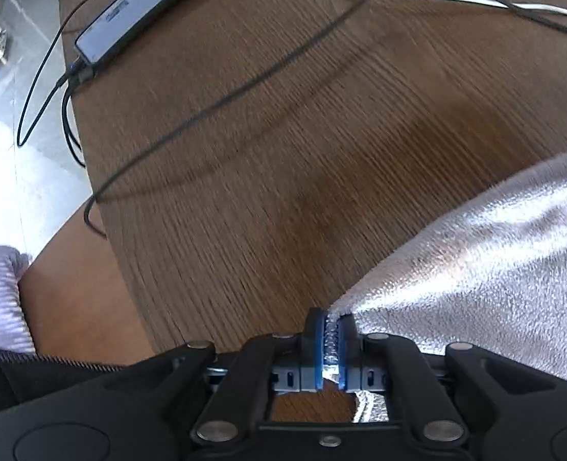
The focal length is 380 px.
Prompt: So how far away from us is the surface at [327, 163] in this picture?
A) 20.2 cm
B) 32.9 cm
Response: A)

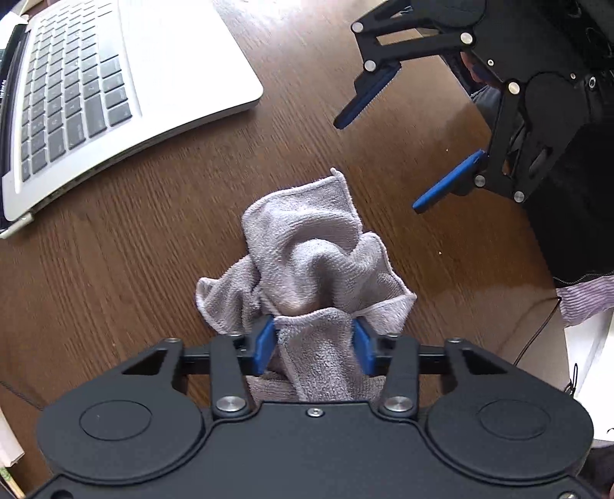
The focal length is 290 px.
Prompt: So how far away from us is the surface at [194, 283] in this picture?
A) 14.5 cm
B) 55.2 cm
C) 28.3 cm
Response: A)

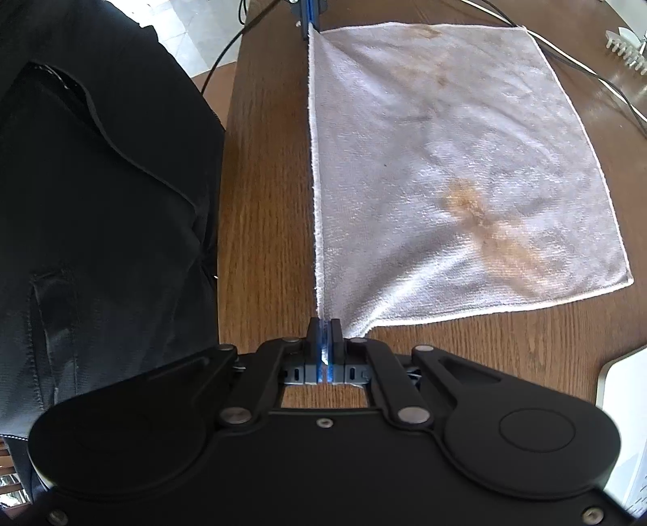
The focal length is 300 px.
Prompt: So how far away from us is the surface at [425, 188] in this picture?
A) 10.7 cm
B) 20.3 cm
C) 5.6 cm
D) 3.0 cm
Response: B)

